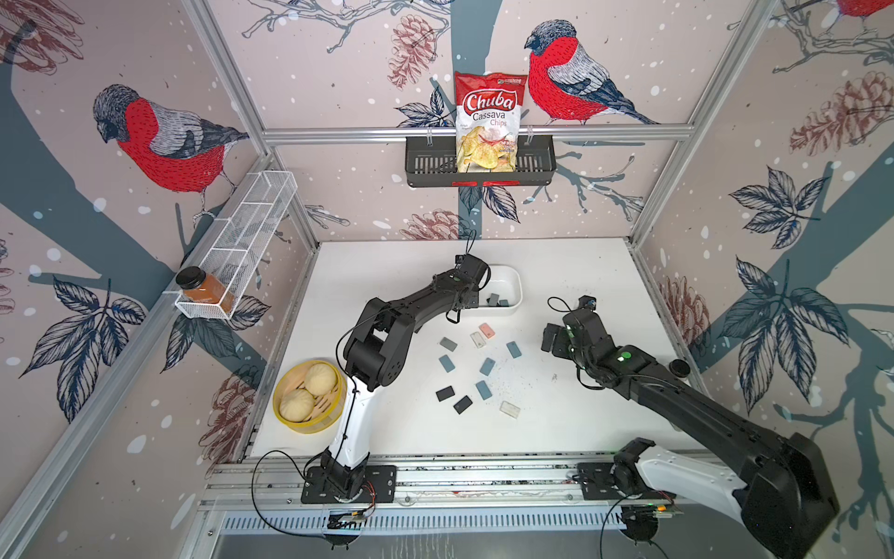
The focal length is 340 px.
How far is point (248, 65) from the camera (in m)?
0.820
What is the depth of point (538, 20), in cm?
78.1
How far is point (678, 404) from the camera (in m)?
0.500
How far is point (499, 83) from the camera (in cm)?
85.6
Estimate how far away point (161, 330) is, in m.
0.596
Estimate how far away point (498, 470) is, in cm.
77.6
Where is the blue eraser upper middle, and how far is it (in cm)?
(512, 347), 95.8 cm
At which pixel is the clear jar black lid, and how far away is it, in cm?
(678, 365), 81.9 cm
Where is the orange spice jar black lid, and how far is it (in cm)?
(196, 283), 60.1 cm
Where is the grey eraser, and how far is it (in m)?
(446, 343), 0.962 m
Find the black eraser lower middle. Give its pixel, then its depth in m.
(449, 391), 0.878 m
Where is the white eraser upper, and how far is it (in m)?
(479, 341), 0.964 m
